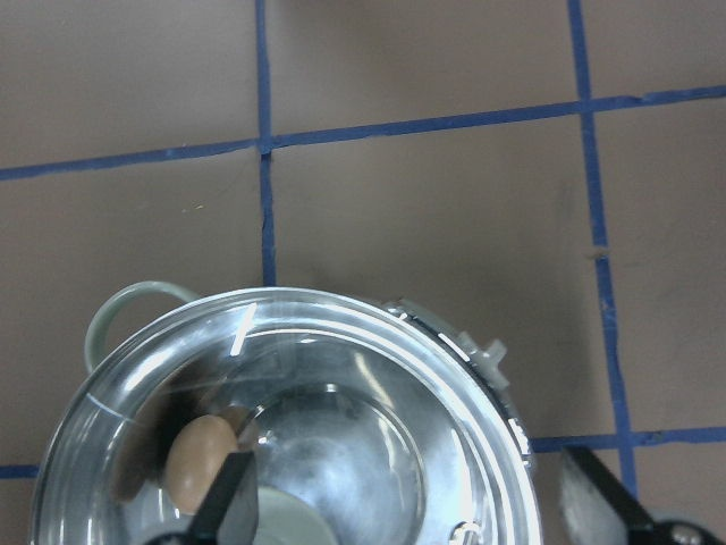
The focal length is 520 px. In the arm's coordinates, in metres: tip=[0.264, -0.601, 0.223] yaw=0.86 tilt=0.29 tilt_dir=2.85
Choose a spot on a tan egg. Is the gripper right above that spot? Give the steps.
Tan egg: pixel (200, 449)
Going straight down, the gripper lands at: (419, 412)
Gap right in the picture ≈ -0.131 m
Gap up in the picture ≈ -0.019 m
Picture right, in the arm's axes = (cos(yaw), sin(yaw)) = (cos(0.86), sin(0.86)) = (0.652, 0.758)
Picture up, in the arm's axes = (-sin(yaw), cos(yaw)) = (-0.758, 0.652)
Move = gap right · picture right + gap up · picture up = -0.131 · (0.652, 0.758) + (-0.019) · (-0.758, 0.652) = (-0.071, -0.112) m
New position = tip + move = (0.264, -0.601) + (-0.071, -0.112) = (0.193, -0.713) m
Length of the move = √((-0.071)² + (-0.112)²) = 0.133 m
Lined up (within 0.02 m)? 0.133 ≥ 0.02, so no
